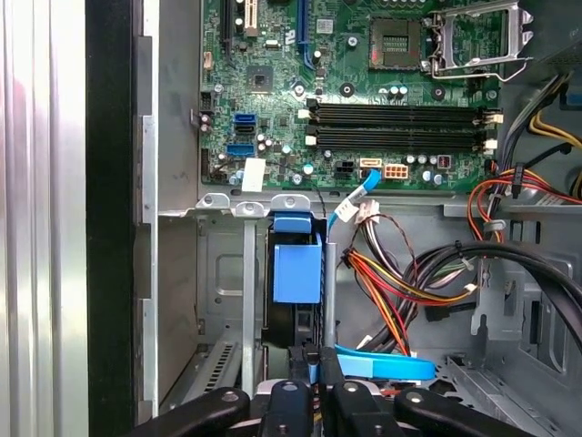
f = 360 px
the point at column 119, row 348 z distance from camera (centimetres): 14.7
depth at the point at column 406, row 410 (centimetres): 9.7
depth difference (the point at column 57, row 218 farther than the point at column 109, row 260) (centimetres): 17.6
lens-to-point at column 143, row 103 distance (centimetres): 14.6
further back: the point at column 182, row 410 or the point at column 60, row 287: point at column 60, row 287
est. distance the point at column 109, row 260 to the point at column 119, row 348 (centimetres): 3.6
